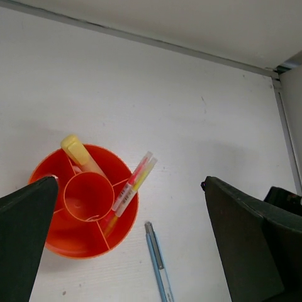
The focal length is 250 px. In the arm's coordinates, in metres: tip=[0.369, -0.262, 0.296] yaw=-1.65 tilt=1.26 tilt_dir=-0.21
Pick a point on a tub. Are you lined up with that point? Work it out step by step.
Tub: pixel (72, 236)
Spot straight below the gripper: (67, 219)
Offset right in the picture ≈ 0.003 m
Offset up in the picture ≈ -0.026 m
Picture right, in the arm's axes = (cos(yaw), sin(yaw)) = (cos(-1.65), sin(-1.65)) = (-0.079, -0.997)
Picture up, in the arm's axes = (-sin(yaw), cos(yaw)) = (0.997, -0.079)
Move = offset right × picture right + offset up × picture up = 0.003 × (-0.079, -0.997) + (-0.026) × (0.997, -0.079) = (-0.026, -0.001) m
Goal = tip + move = (0.369, -0.262) + (-0.026, -0.001) = (0.343, -0.263) m
Distance to move = √((-0.026)² + (-0.001)²) = 0.026 m
Lined up (within 0.02 m)? 0.026 ≥ 0.02, so no
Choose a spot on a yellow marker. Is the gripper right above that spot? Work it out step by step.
Yellow marker: pixel (79, 153)
Spot straight below the gripper: (67, 219)
Offset right in the picture ≈ -0.007 m (measured in the arm's xy plane; from this camera angle, the point appears right of the landing spot)
Offset up in the picture ≈ 0.075 m
Picture right, in the arm's axes = (cos(yaw), sin(yaw)) = (cos(-1.65), sin(-1.65)) = (-0.079, -0.997)
Picture up, in the arm's axes = (-sin(yaw), cos(yaw)) = (0.997, -0.079)
Move = offset right × picture right + offset up × picture up = -0.007 × (-0.079, -0.997) + 0.075 × (0.997, -0.079) = (0.075, 0.001) m
Goal = tip + move = (0.369, -0.262) + (0.075, 0.001) = (0.444, -0.261) m
Distance to move = √(0.075² + 0.001²) = 0.075 m
Lined up (within 0.02 m)? 0.075 ≥ 0.02, so no
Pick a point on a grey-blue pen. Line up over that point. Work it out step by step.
Grey-blue pen: pixel (158, 260)
Spot straight below the gripper: (67, 219)
Offset right in the picture ≈ 0.161 m
Offset up in the picture ≈ -0.064 m
Picture right, in the arm's axes = (cos(yaw), sin(yaw)) = (cos(-1.65), sin(-1.65)) = (-0.079, -0.997)
Picture up, in the arm's axes = (-sin(yaw), cos(yaw)) = (0.997, -0.079)
Move = offset right × picture right + offset up × picture up = 0.161 × (-0.079, -0.997) + (-0.064) × (0.997, -0.079) = (-0.077, -0.155) m
Goal = tip + move = (0.369, -0.262) + (-0.077, -0.155) = (0.292, -0.417) m
Distance to move = √((-0.077)² + (-0.155)²) = 0.173 m
Lined up before the move (within 0.02 m)? 0.173 ≥ 0.02, so no
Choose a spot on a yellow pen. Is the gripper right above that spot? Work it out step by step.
Yellow pen: pixel (136, 181)
Spot straight below the gripper: (67, 219)
Offset right in the picture ≈ 0.076 m
Offset up in the picture ≈ 0.045 m
Picture right, in the arm's axes = (cos(yaw), sin(yaw)) = (cos(-1.65), sin(-1.65)) = (-0.079, -0.997)
Picture up, in the arm's axes = (-sin(yaw), cos(yaw)) = (0.997, -0.079)
Move = offset right × picture right + offset up × picture up = 0.076 × (-0.079, -0.997) + 0.045 × (0.997, -0.079) = (0.039, -0.079) m
Goal = tip + move = (0.369, -0.262) + (0.039, -0.079) = (0.408, -0.341) m
Distance to move = √(0.039² + (-0.079)²) = 0.088 m
Lined up (within 0.02 m)? 0.088 ≥ 0.02, so no
